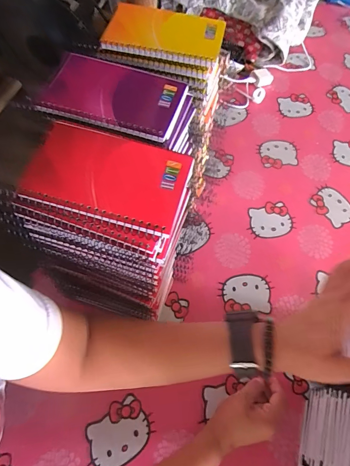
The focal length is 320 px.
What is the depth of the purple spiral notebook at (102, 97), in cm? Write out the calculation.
Endpoints: (52, 79), (178, 114)
Real span ≈ 13.2 cm
Span in the image = √((178 − 52)² + (114 − 79)²) = 131 px
Distance = focal length × real span / span in the image = 320 × 13.2 / 131 = 32.2 cm
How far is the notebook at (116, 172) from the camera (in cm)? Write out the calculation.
Endpoints: (33, 157), (181, 200)
Real span ≈ 13.2 cm
Span in the image = √((181 − 33)² + (200 − 157)²) = 154 px
Distance = focal length × real span / span in the image = 320 × 13.2 / 154 = 27.4 cm
